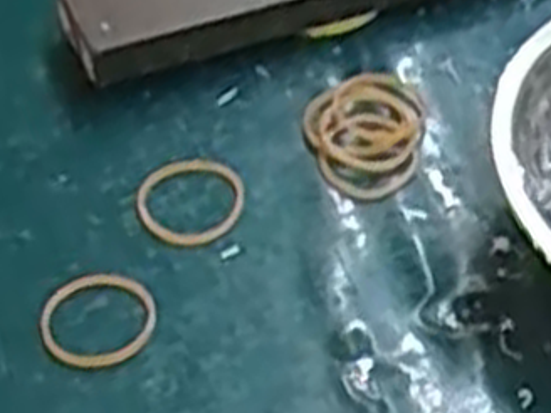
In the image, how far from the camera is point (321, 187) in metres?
0.381

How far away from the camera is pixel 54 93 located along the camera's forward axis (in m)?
0.407

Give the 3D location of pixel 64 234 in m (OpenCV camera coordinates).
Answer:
(-0.058, 0.008, 0.372)

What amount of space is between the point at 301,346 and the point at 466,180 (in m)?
0.074

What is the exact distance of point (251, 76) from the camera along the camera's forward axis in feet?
1.321

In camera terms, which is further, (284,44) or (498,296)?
(284,44)

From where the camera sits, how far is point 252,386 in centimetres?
34.0

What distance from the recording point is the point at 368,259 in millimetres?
362

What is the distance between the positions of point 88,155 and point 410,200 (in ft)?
0.311

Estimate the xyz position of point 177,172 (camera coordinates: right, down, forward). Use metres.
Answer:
(-0.028, -0.010, 0.383)

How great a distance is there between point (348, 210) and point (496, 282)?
47 millimetres

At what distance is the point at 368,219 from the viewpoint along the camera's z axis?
14.65 inches

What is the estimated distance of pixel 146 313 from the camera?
0.354 meters

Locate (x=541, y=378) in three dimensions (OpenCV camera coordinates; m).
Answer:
(0.069, 0.045, 0.340)

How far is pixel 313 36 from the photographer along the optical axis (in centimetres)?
40.9

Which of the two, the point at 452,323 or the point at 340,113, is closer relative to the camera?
the point at 452,323

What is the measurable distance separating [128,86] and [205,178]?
39 mm

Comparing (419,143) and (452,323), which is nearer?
(452,323)

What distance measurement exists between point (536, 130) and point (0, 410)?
0.161 m

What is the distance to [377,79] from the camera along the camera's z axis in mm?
399
